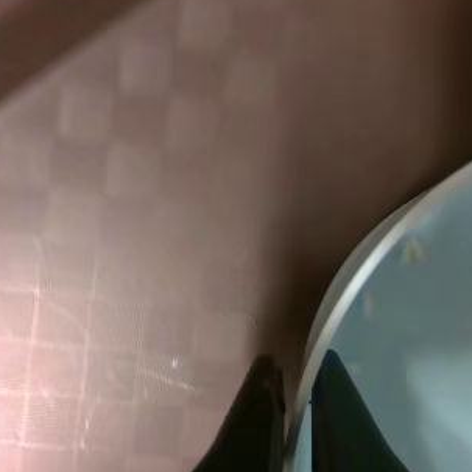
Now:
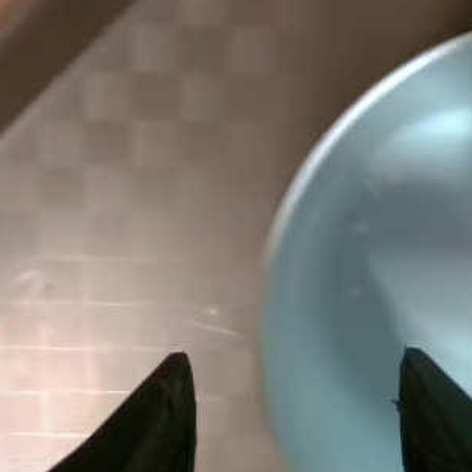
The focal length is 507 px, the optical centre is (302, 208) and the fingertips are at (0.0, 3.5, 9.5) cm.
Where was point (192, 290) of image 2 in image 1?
[154, 337]
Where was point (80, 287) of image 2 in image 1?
[26, 323]
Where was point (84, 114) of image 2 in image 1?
[56, 128]
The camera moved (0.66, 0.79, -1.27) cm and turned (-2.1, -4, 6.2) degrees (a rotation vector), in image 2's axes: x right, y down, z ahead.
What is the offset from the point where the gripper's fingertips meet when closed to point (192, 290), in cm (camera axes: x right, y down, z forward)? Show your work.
Match in image 1: (154, 337)
Lens distortion: small
Without the rotation = (154, 337) rotated by (2.1, 4, -6.2) degrees = (206, 328)
Parallax in y = 328 - 290 = 38 px
Pixels from centre = 328 - 208 = 120 px
Depth = (focal length * move down - pixels from centre * move ahead) / parallax = (507 * 0.79 - 120 * (-1.27)) / 38 = (400.53 - (-152.4)) / 38 = 552.93 / 38 = 14.6 cm
Right of the camera = (x - centre x) * depth / focal length = (192 - 302) * 14.6 / 507 = -3.2 cm
Down from the camera = (y - centre y) * depth / focal length = (290 - 208) * 14.6 / 507 = 2.4 cm
From the fingertips = (right, down, depth) - fingertips = (-3.2, 2.4, 14.6) - (0.0, 3.5, 9.5) = (-3.2, -1.1, 5.1) cm
Between the fingers? no
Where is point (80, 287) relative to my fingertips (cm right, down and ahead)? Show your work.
Match in image 1: (26, 323)
Lens distortion: small
Without the rotation = (26, 323) rotated by (2.1, 4, -6.2) degrees = (85, 326)
Parallax in y = 326 - 287 = 39 px
Pixels from centre = 326 - 208 = 118 px
Depth = (focal length * move down - pixels from centre * move ahead) / parallax = (507 * 0.79 - 118 * (-1.27)) / 39 = (400.53 - (-149.86)) / 39 = 550.39 / 39 = 14.1 cm
Right of the camera = (x - centre x) * depth / focal length = (80 - 302) * 14.1 / 507 = -6.2 cm
Down from the camera = (y - centre y) * depth / focal length = (287 - 208) * 14.1 / 507 = 2.2 cm
From the fingertips = (right, down, depth) - fingertips = (-6.2, 2.2, 14.1) - (0.0, 3.5, 9.5) = (-6.2, -1.3, 4.6) cm
Between the fingers? no
